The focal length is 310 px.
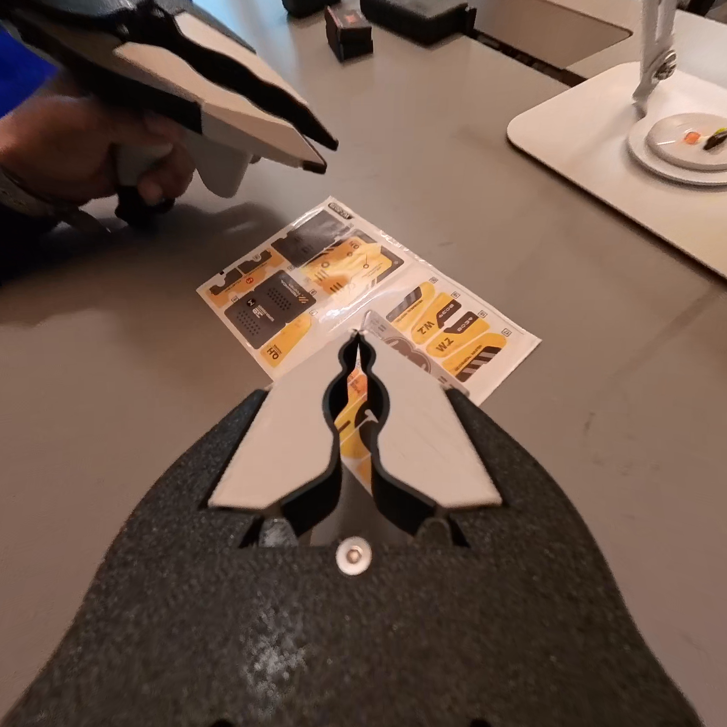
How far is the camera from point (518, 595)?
47 millimetres

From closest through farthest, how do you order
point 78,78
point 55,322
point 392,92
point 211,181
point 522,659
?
point 522,659
point 78,78
point 211,181
point 55,322
point 392,92

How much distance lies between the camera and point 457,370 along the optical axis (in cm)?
17.4

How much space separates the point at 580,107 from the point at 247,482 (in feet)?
1.22

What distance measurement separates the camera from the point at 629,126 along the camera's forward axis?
0.791 ft

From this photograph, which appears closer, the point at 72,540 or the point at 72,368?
the point at 72,540

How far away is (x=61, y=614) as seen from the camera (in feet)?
0.47

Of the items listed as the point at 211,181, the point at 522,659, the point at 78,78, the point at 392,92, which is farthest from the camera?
the point at 392,92

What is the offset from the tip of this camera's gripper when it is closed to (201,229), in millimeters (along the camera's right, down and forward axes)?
(-131, -94, 94)

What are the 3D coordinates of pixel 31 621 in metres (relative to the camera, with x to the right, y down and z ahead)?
(-0.155, 0.120, 0.142)

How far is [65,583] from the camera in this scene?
0.15 m

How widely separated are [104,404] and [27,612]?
10.2 cm

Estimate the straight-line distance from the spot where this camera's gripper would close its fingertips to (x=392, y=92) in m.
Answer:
0.30

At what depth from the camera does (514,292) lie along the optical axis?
19.2cm

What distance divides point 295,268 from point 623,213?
227mm

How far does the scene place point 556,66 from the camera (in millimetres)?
296

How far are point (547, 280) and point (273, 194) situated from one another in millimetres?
221

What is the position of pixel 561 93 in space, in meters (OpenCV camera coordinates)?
(0.179, -0.244, 0.275)

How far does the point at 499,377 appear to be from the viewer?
17.0 cm

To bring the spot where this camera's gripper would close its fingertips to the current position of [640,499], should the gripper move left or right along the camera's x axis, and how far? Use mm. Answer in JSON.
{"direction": "right", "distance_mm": 126}

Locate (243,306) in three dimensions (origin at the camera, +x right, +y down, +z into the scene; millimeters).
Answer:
(-82, -39, 209)

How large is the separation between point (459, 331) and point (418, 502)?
0.14 m

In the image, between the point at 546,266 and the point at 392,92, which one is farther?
the point at 392,92

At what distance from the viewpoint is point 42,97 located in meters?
0.17

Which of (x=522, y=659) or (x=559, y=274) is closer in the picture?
(x=522, y=659)

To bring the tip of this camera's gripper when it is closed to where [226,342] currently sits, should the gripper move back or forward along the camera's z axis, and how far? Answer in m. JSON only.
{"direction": "forward", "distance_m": 0.046}

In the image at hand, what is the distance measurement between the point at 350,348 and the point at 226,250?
17.0cm
